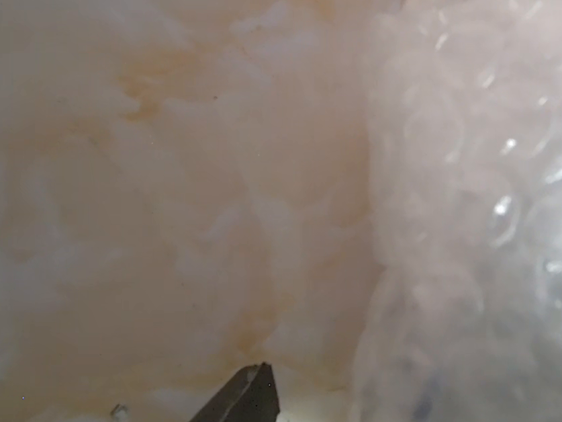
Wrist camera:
distance from camera to the surface at <245, 128>? Use cm. about 10.2 cm
If I'm looking through this camera, how far away is the surface at <152, 97>? Use cm. about 9.7 cm
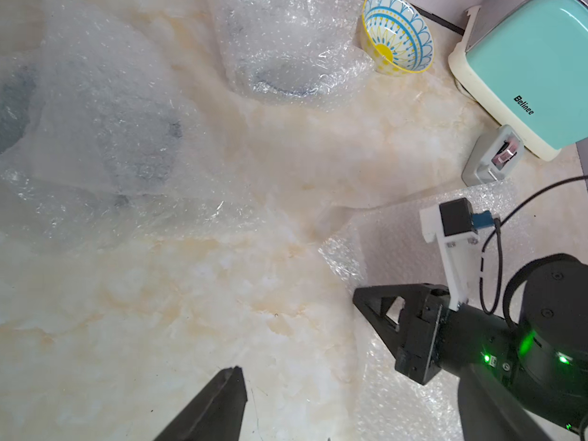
distance from camera to the surface at <22, 185>? Use cm. about 20.0 cm
If I'm looking through this camera, how far away is the surface at <59, 268>? Use cm. about 28.8 cm
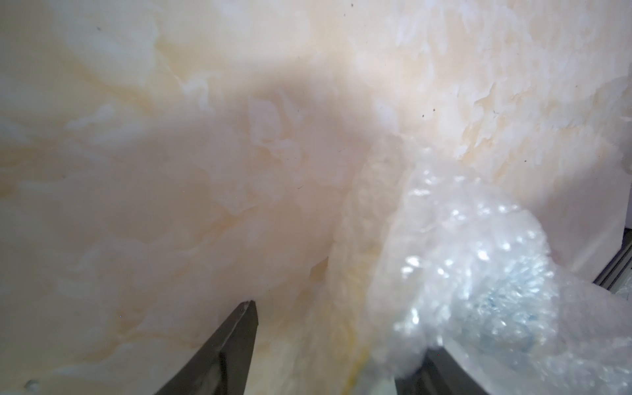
distance from camera to the surface at <447, 380>? Use cm. about 5.7 cm
If I'm looking through this camera, how far away is the surface at <147, 156>? Use cm. about 7.3 cm
